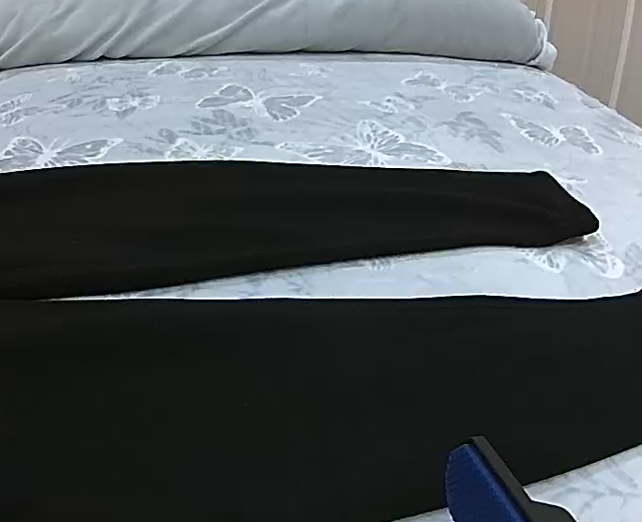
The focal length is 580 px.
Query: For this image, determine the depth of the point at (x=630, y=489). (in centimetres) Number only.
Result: 26.2
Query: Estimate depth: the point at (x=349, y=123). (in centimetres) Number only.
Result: 65.2
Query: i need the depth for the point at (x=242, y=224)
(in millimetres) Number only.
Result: 417
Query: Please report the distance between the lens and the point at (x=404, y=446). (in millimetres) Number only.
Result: 270
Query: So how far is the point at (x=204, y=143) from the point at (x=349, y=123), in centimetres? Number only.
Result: 17.3
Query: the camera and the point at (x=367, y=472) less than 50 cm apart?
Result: yes
